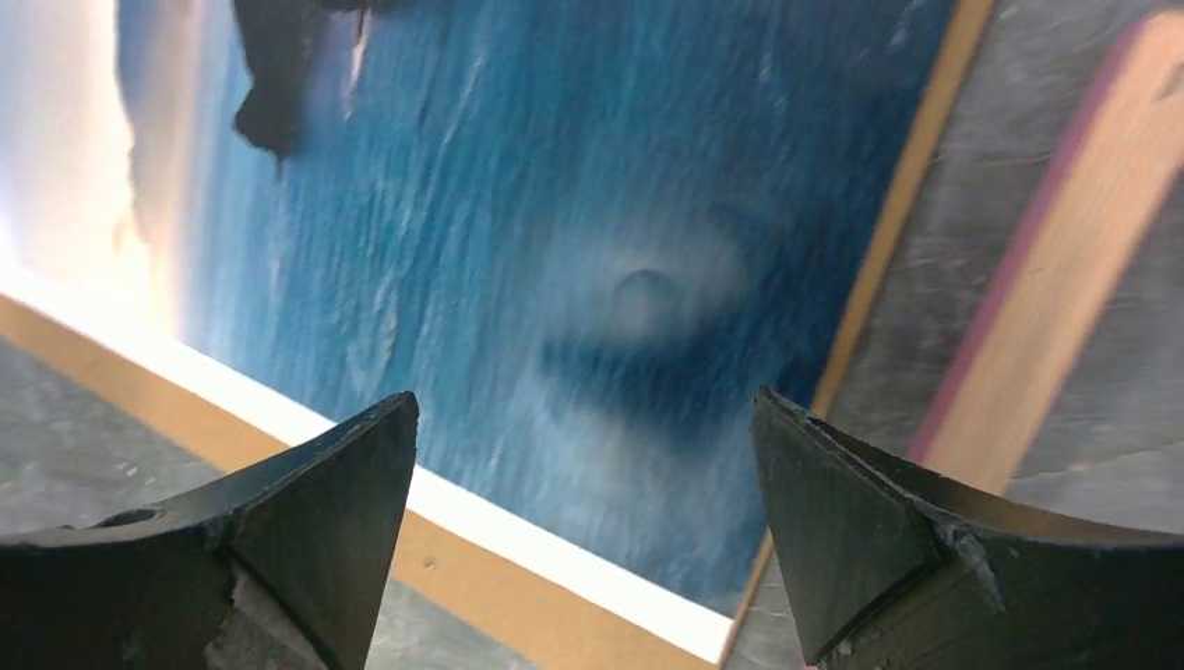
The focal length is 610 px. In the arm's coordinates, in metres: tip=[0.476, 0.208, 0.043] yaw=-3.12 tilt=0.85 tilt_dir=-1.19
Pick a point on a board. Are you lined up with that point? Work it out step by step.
Board: pixel (553, 224)
Going straight down, the gripper lands at: (617, 386)
Error right in the image ≈ -0.019 m
Error up in the image ≈ 0.046 m
Image right, in the arm's axes = (cos(yaw), sin(yaw)) = (cos(-3.12), sin(-3.12)) = (-1.000, -0.022)
Image up, in the arm's axes = (-sin(yaw), cos(yaw)) = (0.022, -1.000)
Move = error right * image right + error up * image up = -0.019 * (-1.000, -0.022) + 0.046 * (0.022, -1.000) = (0.020, -0.046) m
Goal = tip + move = (0.476, 0.208) + (0.020, -0.046) = (0.496, 0.162) m
Length of the move = sqrt(0.020^2 + (-0.046)^2) = 0.050 m
Lined up (within 0.02 m)? 0.050 >= 0.02, so no
